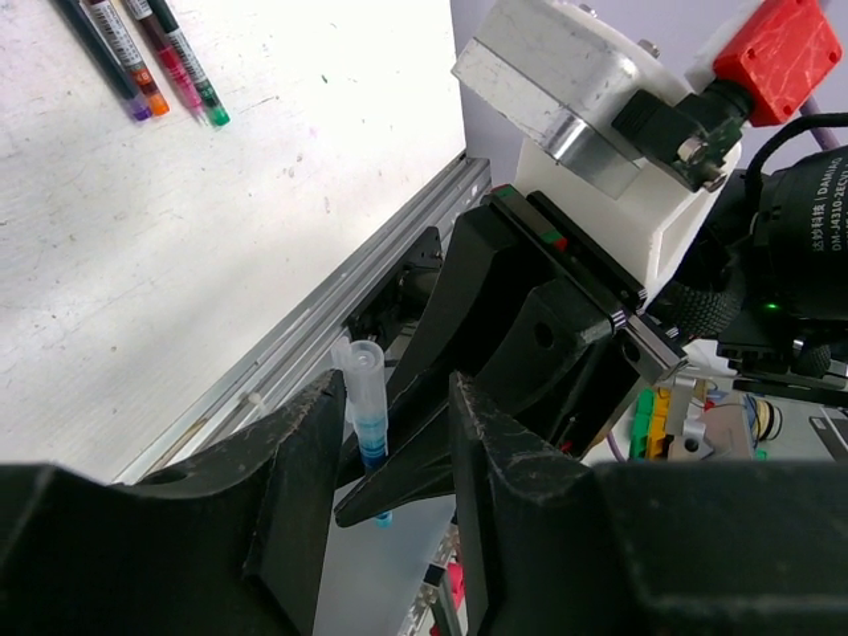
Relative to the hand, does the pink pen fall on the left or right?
left
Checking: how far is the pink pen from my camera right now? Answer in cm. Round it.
30 cm, roughly.
